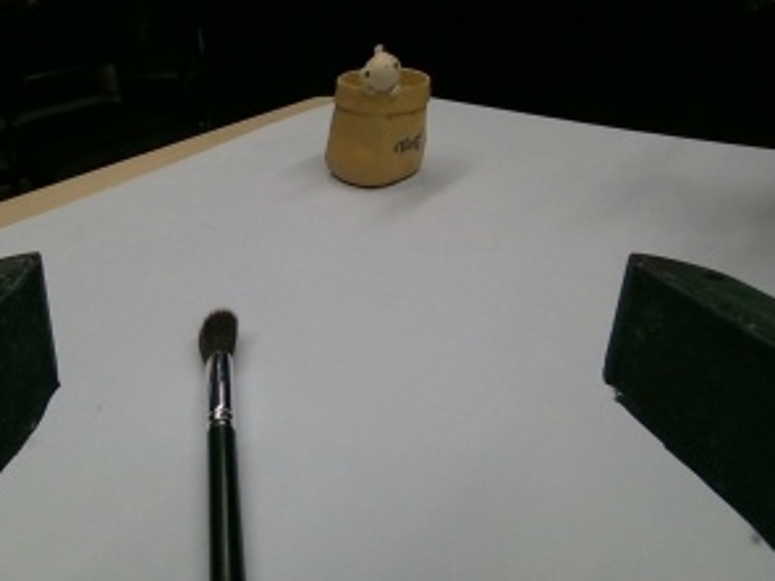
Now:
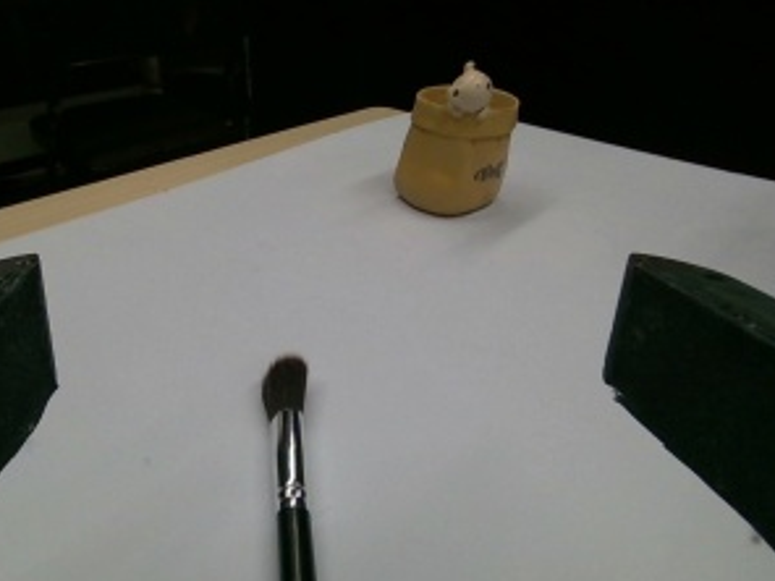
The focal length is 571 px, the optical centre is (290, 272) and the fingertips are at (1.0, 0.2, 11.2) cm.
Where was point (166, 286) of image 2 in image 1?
[117, 266]
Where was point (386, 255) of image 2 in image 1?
[317, 225]
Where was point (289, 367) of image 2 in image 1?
[219, 319]
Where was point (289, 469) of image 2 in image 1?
[219, 398]
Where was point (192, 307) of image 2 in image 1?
[140, 282]
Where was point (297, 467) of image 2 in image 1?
[225, 396]
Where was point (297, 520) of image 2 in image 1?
[224, 437]
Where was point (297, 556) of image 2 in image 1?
[223, 467]
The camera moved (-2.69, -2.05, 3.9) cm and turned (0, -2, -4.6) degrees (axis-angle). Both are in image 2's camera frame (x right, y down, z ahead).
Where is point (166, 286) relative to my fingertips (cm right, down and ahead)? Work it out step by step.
In image 1: (117, 266)
Lens distortion: small
Corrected for the turn = (117, 266) rotated by (0, 2, 4.6) degrees = (140, 253)
Disparity in y = 253 - 286 = -33 px
Pixels from centre = 253 - 272 = -19 px
Depth = (focal length · move down - pixels from centre · move ahead) / disparity = (571 · (-2.05) - (-19) · 3.9) / (-33) = (-1170.55 - (-74.1)) / (-33) = -1096.45 / (-33) = 33.2 cm
Right of the camera = (x - centre x) · depth / focal length = (166 - 290) · 33.2 / 571 = -7.2 cm
Down from the camera = (y - centre y) · depth / focal length = (286 - 272) · 33.2 / 571 = 0.8 cm
From the fingertips = (right, down, depth) - fingertips = (-7.2, 0.8, 33.2) - (1.0, 0.2, 11.2) = (-8.2, 0.6, 22.0) cm
Between the fingers? no
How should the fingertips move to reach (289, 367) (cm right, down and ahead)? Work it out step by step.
In image 1: (219, 319)
Lens distortion: small
Corrected for the turn = (219, 319) rotated by (0, 2, 4.6) degrees = (236, 314)
Disparity in x = 236 - 289 = -53 px
Pixels from centre = 236 - 290 = -54 px
Depth = (focal length · move right - pixels from centre · move ahead) / disparity = (571 · (-2.69) - (-54) · 3.9) / (-53) = (-1535.99 - (-210.6)) / (-53) = -1325.39 / (-53) = 25.0 cm
Right of the camera = (x - centre x) · depth / focal length = (289 - 290) · 25.0 / 571 = 0.0 cm
Down from the camera = (y - centre y) · depth / focal length = (367 - 272) · 25.0 / 571 = 4.2 cm
From the fingertips = (right, down, depth) - fingertips = (0.0, 4.2, 25.0) - (1.0, 0.2, 11.2) = (-1.0, 4.0, 13.8) cm
Between the fingers? no
